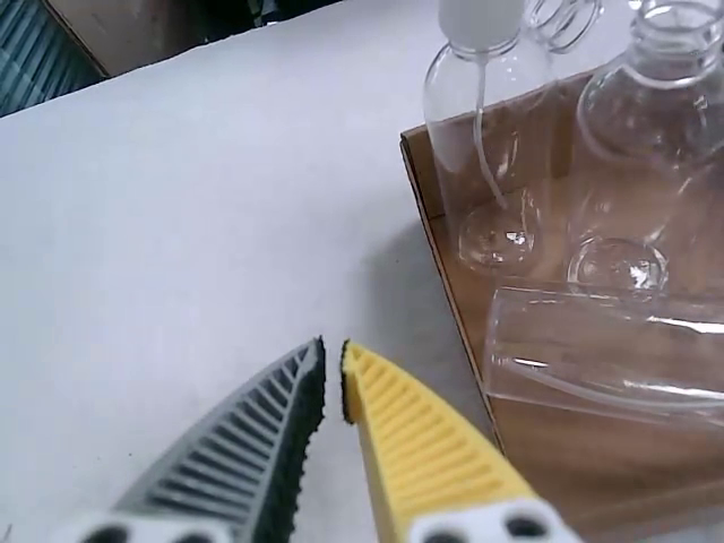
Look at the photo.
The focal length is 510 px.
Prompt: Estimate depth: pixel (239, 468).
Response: 9.0 cm

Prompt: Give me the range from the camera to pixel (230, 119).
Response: 38.3 cm

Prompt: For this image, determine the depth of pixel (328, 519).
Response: 19.4 cm

